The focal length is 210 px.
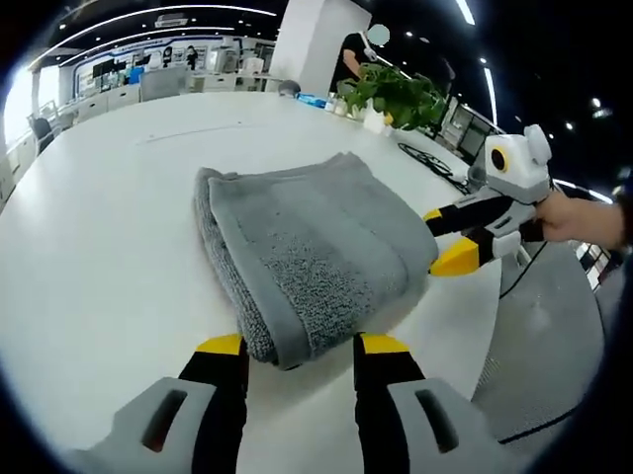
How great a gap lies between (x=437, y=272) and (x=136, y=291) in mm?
242

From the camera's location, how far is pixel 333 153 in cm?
37.8

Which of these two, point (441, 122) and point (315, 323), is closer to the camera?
point (315, 323)

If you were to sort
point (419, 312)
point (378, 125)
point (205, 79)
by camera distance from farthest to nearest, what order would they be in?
point (205, 79), point (378, 125), point (419, 312)

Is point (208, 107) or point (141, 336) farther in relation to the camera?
point (208, 107)

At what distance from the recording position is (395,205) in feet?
0.631

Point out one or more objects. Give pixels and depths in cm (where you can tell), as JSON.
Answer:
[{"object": "potted plant", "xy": [396, 94], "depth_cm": 53.5}, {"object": "folded grey towel", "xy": [307, 247], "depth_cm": 13.8}, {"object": "white desk", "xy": [90, 257]}]

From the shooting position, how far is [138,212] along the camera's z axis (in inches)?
6.30

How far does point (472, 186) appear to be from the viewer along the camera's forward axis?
1.756ft

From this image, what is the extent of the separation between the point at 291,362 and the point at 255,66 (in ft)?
11.574

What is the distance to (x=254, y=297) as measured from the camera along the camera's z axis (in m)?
0.105

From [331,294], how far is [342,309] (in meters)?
0.011

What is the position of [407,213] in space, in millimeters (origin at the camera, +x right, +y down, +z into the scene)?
(96, -26, 189)

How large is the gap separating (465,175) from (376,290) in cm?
104.3

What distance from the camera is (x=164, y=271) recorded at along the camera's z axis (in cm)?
13.1

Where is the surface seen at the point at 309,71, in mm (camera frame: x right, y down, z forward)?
(-16, -2519, 2381)

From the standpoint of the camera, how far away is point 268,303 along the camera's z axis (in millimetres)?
104

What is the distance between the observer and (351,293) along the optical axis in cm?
12.2
